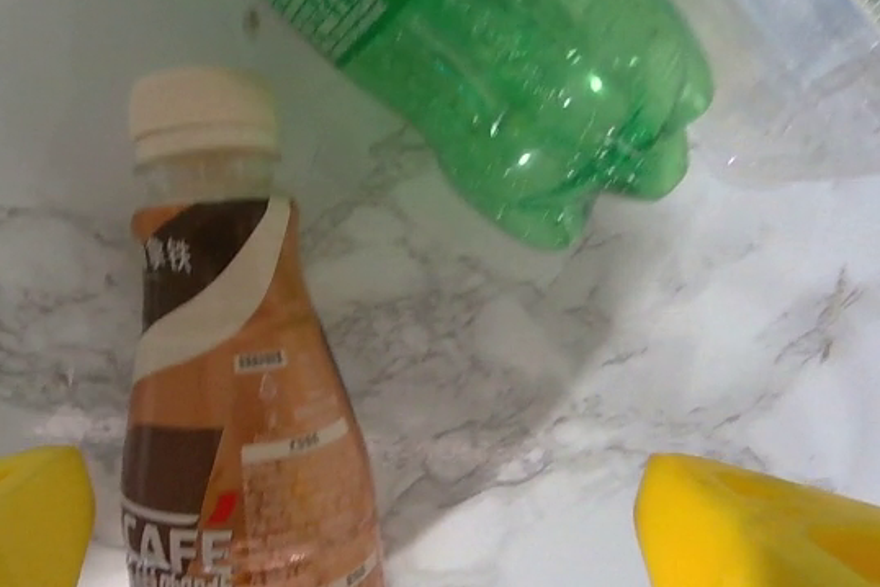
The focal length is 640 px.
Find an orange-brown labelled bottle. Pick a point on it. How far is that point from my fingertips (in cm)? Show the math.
Where the fingertips would meet: pixel (364, 483), depth: about 9.5 cm
Orange-brown labelled bottle: pixel (252, 519), depth: about 12.6 cm
Forward = object depth - fingertip depth = 12.6 - 9.5 = 3.1 cm
Right of the fingertips: about -2.2 cm
Down from the fingertips: about 1.7 cm
Distance = sqrt(forward^2 + right^2 + down^2) = sqrt(3.1^2 + (-2.2)^2 + 1.7^2) = 4.2 cm
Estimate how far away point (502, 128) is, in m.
0.130
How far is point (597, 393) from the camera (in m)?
0.208
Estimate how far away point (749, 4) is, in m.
0.136
